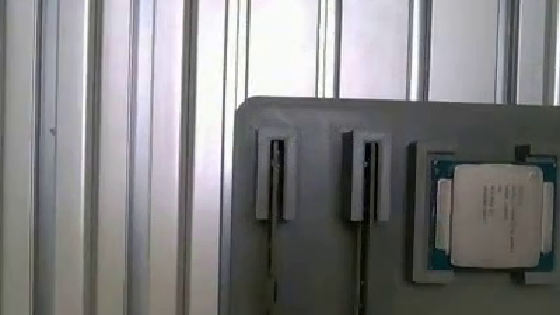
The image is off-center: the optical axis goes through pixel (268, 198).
Q: Where in 3D space is the square processor, relative to the camera? Use the camera axes x right, y down, z forward and give the answer in centimeters.
A: (9.0, 0.4, 22.1)
